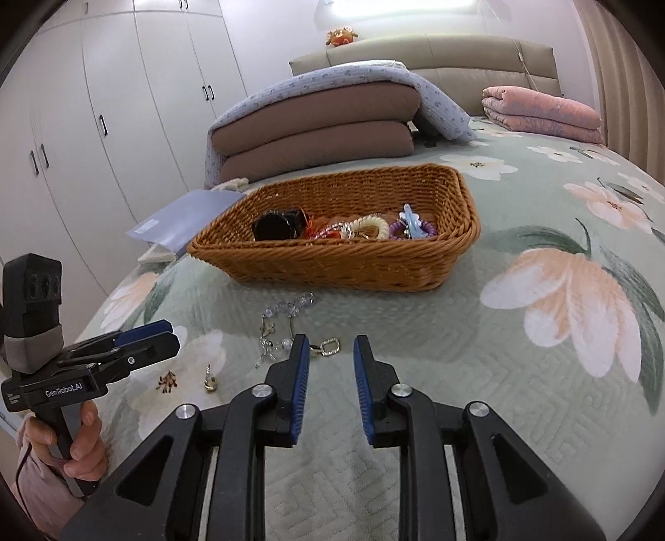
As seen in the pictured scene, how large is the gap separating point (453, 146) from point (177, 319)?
2.508 ft

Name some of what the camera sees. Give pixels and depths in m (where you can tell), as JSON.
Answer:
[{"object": "black watch", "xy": [276, 224], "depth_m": 0.268}, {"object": "square ring", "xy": [330, 346]}, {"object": "pink blanket", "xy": [540, 112]}, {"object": "crystal chain", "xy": [286, 310]}, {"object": "small earring", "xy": [210, 380], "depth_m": 0.185}, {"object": "cream bead bracelet", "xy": [372, 224]}]

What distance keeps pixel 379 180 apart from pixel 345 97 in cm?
42.5

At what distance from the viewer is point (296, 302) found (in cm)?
23.4

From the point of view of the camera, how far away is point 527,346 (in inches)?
5.35

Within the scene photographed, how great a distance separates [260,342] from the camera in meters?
0.208

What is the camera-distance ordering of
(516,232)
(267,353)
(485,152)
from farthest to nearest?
(485,152) > (516,232) > (267,353)

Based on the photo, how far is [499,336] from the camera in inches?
5.95

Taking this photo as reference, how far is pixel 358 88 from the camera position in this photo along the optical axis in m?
0.534

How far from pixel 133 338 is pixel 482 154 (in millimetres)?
740

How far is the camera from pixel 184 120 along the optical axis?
3.871ft

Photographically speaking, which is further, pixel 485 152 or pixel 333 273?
pixel 485 152

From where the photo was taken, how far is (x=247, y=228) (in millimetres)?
333

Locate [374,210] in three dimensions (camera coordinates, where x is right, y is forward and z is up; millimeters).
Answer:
(55, 319, 86)

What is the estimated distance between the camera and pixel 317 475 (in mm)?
113

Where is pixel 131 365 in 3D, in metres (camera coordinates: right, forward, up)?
(-0.136, 0.126, -0.060)

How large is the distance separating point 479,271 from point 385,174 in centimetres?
17.1

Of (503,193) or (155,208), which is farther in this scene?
(155,208)
